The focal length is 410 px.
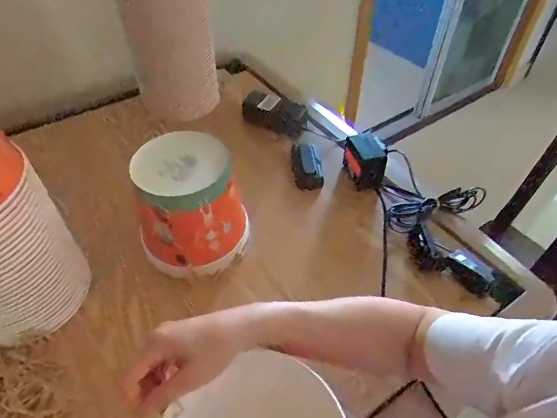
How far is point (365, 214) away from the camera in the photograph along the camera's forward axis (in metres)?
0.69

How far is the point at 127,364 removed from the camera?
1.689ft

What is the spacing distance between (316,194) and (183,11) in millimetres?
441

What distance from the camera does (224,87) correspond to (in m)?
0.90

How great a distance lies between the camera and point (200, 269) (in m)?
0.59

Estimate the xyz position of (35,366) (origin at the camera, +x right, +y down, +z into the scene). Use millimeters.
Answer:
(-298, 194, 502)

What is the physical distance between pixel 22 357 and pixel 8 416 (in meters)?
0.07

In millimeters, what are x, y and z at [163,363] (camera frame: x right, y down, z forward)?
(-99, 132, 350)

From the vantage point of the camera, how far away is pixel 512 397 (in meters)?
0.30

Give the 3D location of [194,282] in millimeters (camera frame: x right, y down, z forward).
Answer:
(-123, 108, 599)

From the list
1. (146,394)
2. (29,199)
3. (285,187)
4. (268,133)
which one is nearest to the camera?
(146,394)

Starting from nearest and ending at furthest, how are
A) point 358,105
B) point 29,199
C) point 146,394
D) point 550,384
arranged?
point 550,384, point 146,394, point 29,199, point 358,105

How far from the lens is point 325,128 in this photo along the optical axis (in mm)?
854

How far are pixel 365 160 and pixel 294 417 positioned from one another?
17.04 inches

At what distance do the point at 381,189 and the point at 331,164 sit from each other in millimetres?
102

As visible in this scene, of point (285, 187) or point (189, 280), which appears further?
point (285, 187)

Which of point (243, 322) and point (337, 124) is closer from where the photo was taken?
point (243, 322)

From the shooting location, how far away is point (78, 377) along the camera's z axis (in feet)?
1.63

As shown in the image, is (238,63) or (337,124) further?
(238,63)

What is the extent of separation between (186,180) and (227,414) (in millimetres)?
283

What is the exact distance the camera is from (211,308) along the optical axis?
1.951 feet

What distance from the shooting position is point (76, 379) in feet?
1.62

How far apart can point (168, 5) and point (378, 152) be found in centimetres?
49.5
